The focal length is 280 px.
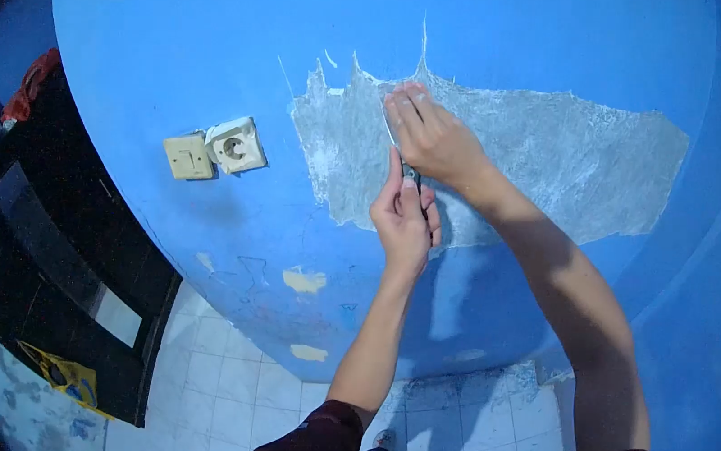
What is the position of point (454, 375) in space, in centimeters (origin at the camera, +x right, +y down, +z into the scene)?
(52.5, 84.6, 133.2)

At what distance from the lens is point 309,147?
1.266 feet

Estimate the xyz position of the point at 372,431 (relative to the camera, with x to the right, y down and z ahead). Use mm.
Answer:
(53, 1095, 1173)

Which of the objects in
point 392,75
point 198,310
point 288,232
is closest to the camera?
point 392,75

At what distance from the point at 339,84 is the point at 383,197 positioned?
15.7 centimetres

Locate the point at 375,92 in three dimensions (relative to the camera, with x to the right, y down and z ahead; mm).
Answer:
(18, -170, 327)

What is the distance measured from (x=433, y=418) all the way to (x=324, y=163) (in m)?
1.459

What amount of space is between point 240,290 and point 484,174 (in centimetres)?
64.3

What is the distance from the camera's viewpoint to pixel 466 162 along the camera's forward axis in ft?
0.957

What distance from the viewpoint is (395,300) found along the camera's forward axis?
31.9 cm

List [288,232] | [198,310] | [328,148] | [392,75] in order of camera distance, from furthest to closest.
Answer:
[198,310] → [288,232] → [328,148] → [392,75]

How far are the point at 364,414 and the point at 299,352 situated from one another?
737mm

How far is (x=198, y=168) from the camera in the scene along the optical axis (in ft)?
1.270

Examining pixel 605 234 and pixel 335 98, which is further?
pixel 605 234

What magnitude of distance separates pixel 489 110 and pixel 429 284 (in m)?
0.430

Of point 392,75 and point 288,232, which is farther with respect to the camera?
point 288,232

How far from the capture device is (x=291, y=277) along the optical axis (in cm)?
62.3

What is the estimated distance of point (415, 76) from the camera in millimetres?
308

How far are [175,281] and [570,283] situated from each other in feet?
8.153

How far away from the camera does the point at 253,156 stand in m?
0.379

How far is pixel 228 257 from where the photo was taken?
0.582m

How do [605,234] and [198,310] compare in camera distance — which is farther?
[198,310]

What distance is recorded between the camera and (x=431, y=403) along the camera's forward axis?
1262mm
